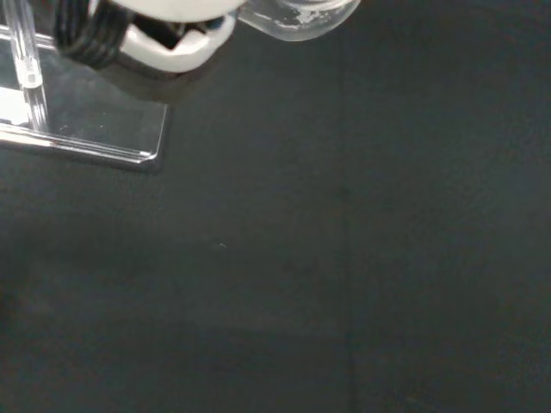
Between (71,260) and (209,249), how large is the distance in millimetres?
96

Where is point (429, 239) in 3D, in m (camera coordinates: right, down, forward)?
(0.128, 0.027, 0.447)

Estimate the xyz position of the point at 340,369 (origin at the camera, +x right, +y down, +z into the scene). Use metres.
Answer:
(0.044, 0.115, 0.372)

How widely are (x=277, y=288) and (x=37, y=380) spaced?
6.58 inches

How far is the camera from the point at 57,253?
36.4 centimetres

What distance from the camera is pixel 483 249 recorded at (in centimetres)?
45.5

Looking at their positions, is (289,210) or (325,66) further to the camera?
(325,66)

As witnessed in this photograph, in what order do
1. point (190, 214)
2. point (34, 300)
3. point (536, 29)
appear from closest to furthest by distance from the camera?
point (34, 300), point (190, 214), point (536, 29)

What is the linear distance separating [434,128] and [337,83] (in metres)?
0.10

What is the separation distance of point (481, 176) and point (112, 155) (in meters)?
0.33

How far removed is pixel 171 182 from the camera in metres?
0.41

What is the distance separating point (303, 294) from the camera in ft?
1.29

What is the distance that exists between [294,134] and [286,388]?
0.22 meters

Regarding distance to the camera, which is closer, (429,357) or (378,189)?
(429,357)

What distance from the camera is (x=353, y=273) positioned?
0.41m

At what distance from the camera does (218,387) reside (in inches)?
13.66

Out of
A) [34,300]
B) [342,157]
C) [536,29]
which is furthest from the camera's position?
[536,29]

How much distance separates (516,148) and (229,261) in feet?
1.05

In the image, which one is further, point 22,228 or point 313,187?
point 313,187

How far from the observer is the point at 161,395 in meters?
0.34

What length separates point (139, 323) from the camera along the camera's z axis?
354mm

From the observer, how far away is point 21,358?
328 millimetres

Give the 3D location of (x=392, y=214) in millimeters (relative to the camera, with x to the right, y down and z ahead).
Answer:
(98, 6, 450)
